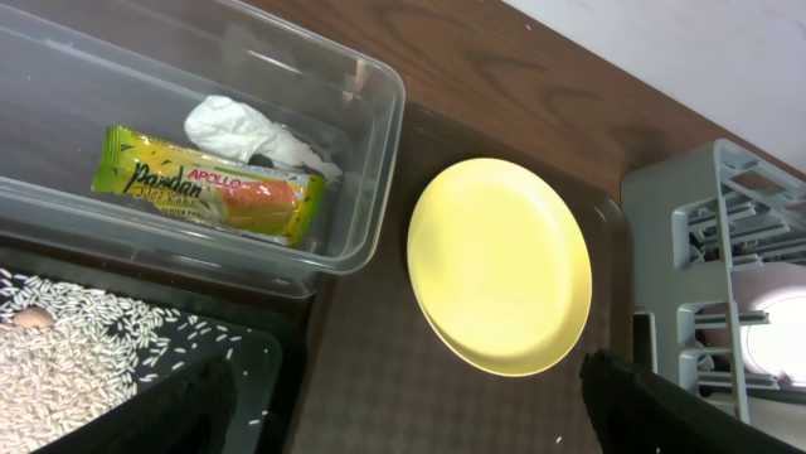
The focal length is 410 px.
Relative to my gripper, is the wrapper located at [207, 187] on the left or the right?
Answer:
Left, I think.
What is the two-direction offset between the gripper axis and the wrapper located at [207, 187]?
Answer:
Go 13.3 centimetres left and 2.2 centimetres down.
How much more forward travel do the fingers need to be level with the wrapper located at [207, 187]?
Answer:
I'd say 18.1 centimetres.
